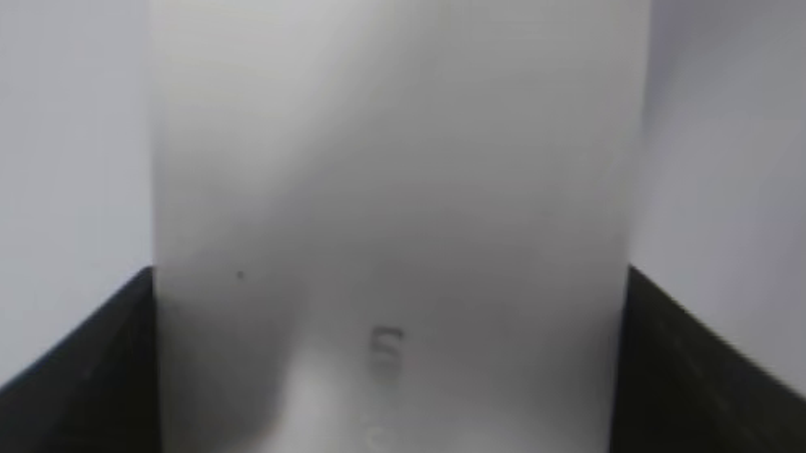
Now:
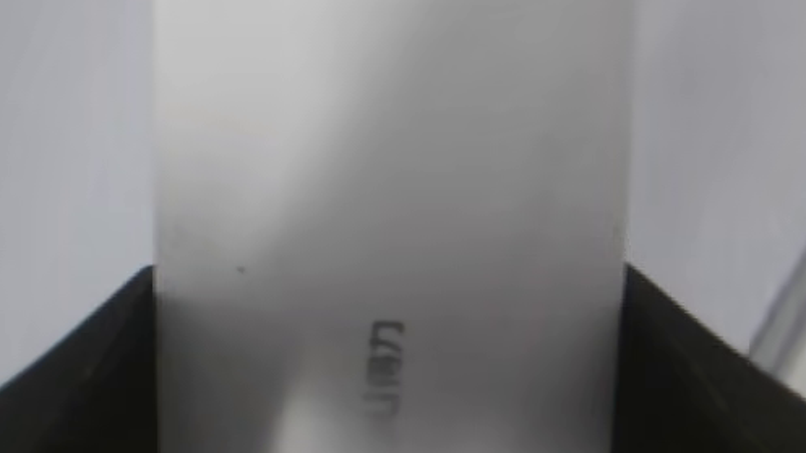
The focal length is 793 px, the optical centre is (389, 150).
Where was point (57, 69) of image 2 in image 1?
out of view
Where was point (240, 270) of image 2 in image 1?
moved
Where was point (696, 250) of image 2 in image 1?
out of view
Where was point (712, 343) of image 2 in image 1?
on the gripper
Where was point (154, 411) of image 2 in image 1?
on the gripper
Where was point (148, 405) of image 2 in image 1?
on the gripper
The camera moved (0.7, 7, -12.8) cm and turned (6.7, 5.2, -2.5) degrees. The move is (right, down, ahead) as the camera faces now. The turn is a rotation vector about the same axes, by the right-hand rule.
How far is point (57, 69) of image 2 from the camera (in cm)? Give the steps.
Same point in image 1: out of view, so can't triangulate
Estimated depth ≈ 30.8 cm
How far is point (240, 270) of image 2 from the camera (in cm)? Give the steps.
Same point in image 1: it moved, so can't triangulate
Estimated depth ≈ 10.1 cm
